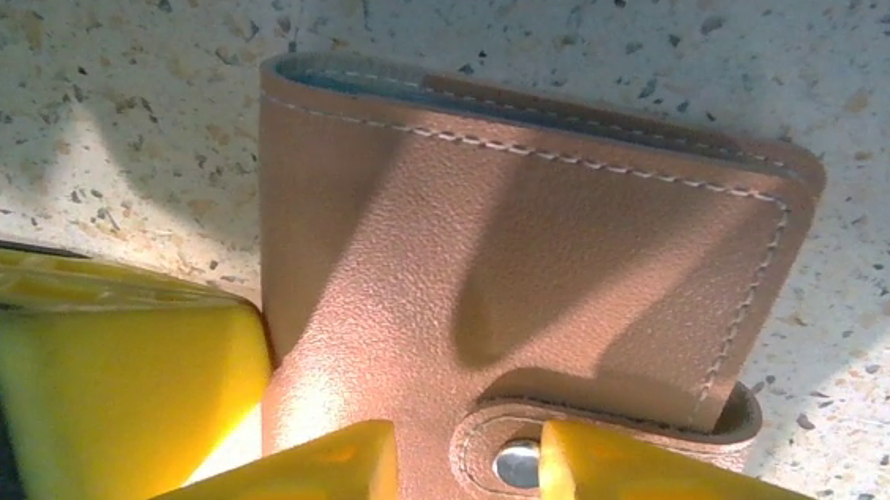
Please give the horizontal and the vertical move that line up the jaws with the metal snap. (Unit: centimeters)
Right by 0.7cm / down by 0.4cm.

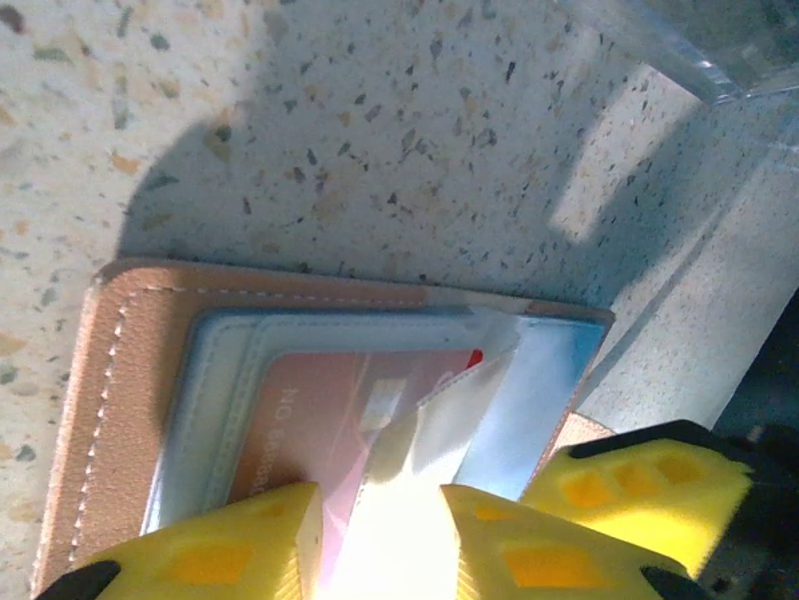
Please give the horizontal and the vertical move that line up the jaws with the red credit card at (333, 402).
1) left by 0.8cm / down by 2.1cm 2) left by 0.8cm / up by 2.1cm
2)

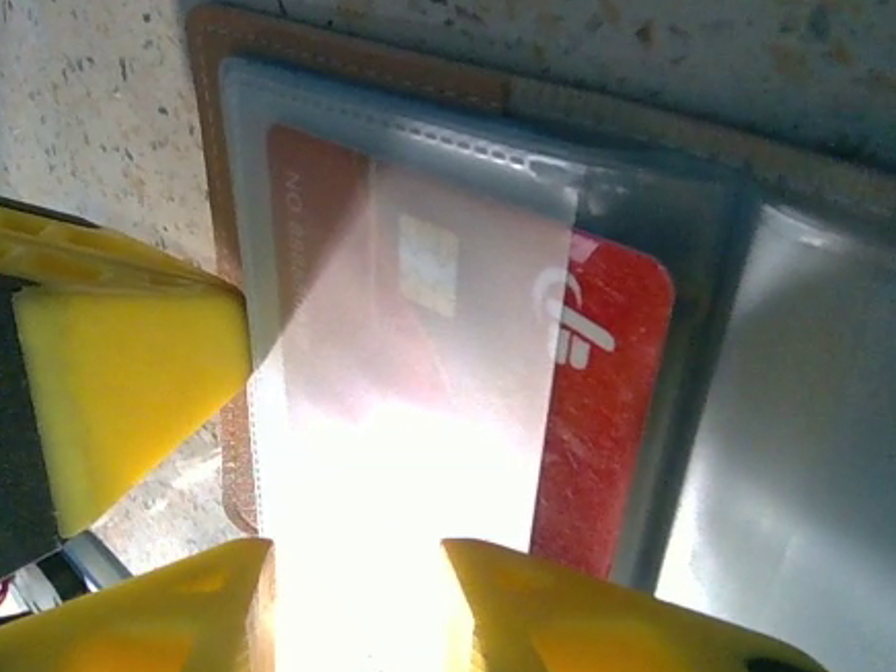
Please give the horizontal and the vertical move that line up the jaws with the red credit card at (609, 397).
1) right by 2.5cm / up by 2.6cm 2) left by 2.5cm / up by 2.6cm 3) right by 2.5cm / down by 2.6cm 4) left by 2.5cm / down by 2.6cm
1)

